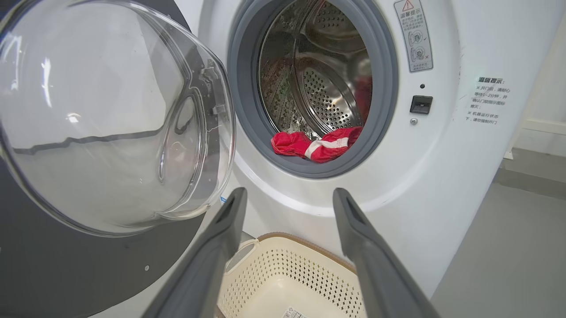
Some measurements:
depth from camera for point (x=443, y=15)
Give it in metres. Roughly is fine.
0.22 m
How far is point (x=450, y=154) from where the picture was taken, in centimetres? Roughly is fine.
26 cm
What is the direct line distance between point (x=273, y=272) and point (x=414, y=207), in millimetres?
406 mm
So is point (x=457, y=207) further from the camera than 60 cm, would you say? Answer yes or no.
no
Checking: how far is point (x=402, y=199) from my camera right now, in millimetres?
327 mm
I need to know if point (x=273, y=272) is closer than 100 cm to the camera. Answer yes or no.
yes
